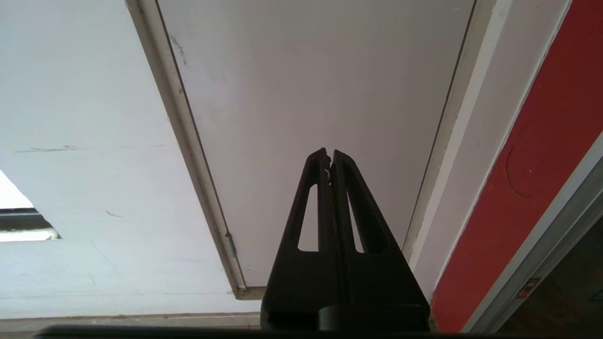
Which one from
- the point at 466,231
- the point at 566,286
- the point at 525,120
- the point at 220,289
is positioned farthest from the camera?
the point at 220,289

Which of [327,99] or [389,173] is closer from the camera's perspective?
[327,99]

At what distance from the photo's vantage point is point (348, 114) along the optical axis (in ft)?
2.01

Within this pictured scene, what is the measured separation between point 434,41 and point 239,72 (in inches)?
13.58

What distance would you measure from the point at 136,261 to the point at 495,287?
940 mm

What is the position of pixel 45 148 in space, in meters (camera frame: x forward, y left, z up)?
(0.630, 0.531, 0.049)

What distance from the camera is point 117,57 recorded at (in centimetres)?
50.8

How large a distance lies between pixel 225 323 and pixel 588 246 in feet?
3.56

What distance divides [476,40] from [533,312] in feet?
2.15

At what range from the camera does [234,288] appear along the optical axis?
1023 mm

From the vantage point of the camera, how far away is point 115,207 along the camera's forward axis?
29.38 inches

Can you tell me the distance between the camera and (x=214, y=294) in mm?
1036

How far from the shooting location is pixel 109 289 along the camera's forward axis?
100.7cm

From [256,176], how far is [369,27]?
0.39 m

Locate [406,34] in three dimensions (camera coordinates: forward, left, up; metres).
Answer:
(0.516, -0.176, 0.233)

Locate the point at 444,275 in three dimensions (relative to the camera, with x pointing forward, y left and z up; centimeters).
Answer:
(91.7, -42.6, -31.0)

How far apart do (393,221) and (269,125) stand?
1.452 feet

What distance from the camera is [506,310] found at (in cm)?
70.3

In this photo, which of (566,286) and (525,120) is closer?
(525,120)

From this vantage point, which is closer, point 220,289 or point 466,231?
point 466,231

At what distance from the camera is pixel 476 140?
2.020ft

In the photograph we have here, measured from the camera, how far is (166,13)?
19.28 inches

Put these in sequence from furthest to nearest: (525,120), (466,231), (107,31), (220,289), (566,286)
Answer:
(220,289)
(466,231)
(566,286)
(525,120)
(107,31)
